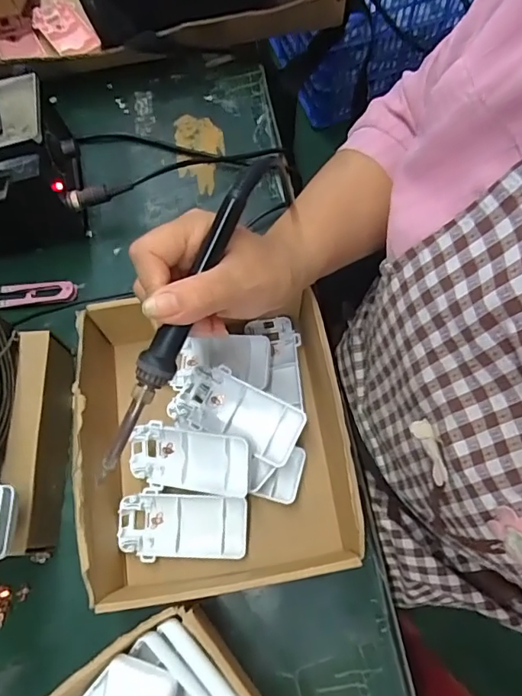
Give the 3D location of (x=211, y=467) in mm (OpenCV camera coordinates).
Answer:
(-37, 88, 369)

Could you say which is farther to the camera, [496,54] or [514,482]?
[514,482]

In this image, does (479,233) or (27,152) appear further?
(27,152)

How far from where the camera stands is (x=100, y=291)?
46.0 cm

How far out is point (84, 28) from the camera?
1.845ft

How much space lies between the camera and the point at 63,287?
1.480ft

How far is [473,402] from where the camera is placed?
283 mm

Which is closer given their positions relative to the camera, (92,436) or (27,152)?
(92,436)

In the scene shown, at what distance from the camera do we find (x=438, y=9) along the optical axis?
3.893 ft

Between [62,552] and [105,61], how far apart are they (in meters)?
0.492

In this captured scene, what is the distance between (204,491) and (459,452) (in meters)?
0.182

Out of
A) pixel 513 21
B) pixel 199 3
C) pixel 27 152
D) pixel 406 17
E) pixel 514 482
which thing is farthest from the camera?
pixel 406 17

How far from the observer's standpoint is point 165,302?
270mm

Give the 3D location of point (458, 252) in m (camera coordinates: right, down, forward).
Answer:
(0.108, -0.052, 0.274)

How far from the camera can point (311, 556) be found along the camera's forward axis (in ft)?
1.229

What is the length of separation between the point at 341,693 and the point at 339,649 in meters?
0.027

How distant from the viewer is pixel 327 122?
1.422 metres

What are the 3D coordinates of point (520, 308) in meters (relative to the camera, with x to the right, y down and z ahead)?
(0.126, -0.019, 0.244)

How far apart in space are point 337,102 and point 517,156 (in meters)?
1.242

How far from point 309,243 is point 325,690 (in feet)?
1.026

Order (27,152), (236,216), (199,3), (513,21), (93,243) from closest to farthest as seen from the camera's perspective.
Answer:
1. (513,21)
2. (236,216)
3. (27,152)
4. (93,243)
5. (199,3)

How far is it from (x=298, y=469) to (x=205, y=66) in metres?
0.440

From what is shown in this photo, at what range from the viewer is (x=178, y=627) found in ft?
1.017
